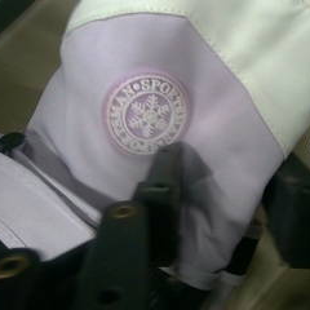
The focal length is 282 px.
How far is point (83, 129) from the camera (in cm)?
9.1
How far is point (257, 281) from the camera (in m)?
0.148
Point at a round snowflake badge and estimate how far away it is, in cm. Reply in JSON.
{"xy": [147, 115], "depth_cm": 8.7}
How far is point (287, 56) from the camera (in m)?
0.080
